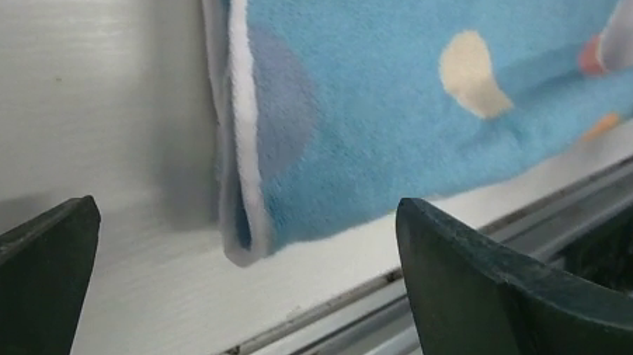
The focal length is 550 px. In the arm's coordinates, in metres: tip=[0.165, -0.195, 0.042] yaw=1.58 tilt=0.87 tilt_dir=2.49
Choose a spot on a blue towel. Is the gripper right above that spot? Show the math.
Blue towel: pixel (409, 11)
Where the gripper would land: (180, 175)
Error right in the image ≈ 0.087 m
Error up in the image ≈ 0.052 m
Image right, in the arm's axes = (cos(yaw), sin(yaw)) = (cos(1.58), sin(1.58)) = (-0.009, 1.000)
Image up, in the arm's axes = (-sin(yaw), cos(yaw)) = (-1.000, -0.009)
Move = error right · image right + error up · image up = 0.087 · (-0.009, 1.000) + 0.052 · (-1.000, -0.009) = (-0.053, 0.087) m
Goal = tip + move = (0.165, -0.195) + (-0.053, 0.087) = (0.112, -0.108) m
Length of the move = √((-0.053)² + 0.087²) = 0.102 m
Lined up (within 0.02 m)? 0.102 ≥ 0.02, so no
